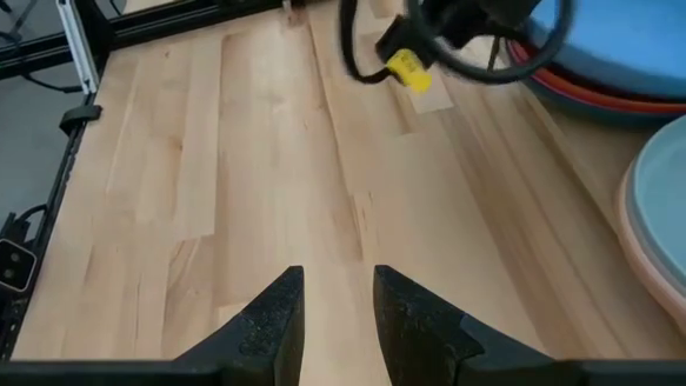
[request] Starting at the middle of the photo, does the path to the bright blue plate at pixel column 624, row 47 head towards or away from the left border?
[reply] away from
[request] Left or right: which direction should I push the bright blue plate at pixel column 624, row 47 to widen its gap from the photo's centre line?
[reply] right
